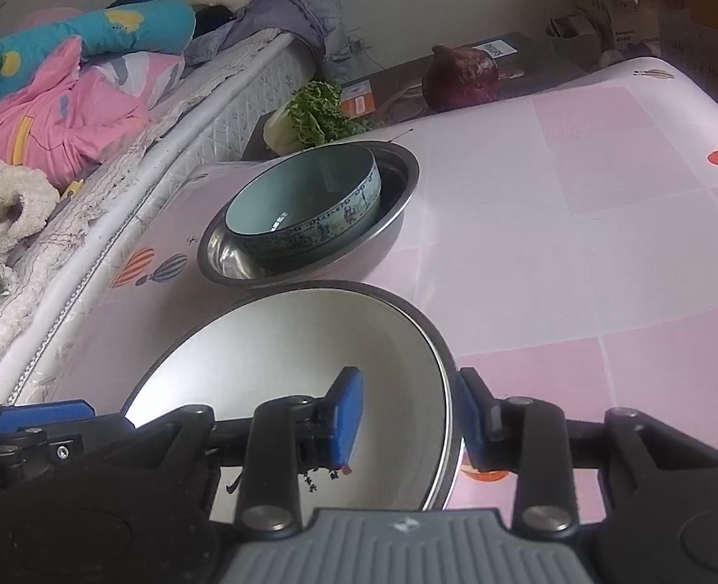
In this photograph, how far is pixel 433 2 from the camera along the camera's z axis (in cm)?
155.4

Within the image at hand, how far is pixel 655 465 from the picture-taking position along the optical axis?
67 mm

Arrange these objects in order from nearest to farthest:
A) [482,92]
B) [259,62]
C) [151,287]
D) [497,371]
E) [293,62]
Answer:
[497,371]
[151,287]
[482,92]
[259,62]
[293,62]

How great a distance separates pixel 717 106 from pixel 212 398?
0.497 metres

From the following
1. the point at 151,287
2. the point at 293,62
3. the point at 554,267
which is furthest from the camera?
the point at 293,62

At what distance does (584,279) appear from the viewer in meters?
0.248

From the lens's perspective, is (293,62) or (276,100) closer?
(276,100)

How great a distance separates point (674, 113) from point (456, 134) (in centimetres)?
20.9

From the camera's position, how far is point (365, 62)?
5.657ft

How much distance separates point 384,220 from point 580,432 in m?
0.212

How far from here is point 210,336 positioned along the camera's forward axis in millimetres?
280

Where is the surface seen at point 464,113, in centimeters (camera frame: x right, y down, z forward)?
(10.6, -18.3, 45.5)

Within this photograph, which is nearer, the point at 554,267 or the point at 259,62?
the point at 554,267

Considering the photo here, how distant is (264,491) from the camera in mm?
65

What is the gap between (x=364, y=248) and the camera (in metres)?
0.285

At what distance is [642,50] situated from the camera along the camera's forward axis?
1151mm

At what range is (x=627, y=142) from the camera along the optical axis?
0.324m

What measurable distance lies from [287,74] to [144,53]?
1.629 feet

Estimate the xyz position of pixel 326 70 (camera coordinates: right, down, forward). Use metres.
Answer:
(-0.136, -0.823, 1.642)

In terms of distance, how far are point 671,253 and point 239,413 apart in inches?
10.47

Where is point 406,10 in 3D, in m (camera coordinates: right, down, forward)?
(0.161, -1.075, 1.588)

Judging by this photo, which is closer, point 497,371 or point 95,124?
point 497,371

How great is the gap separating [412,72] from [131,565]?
857 millimetres
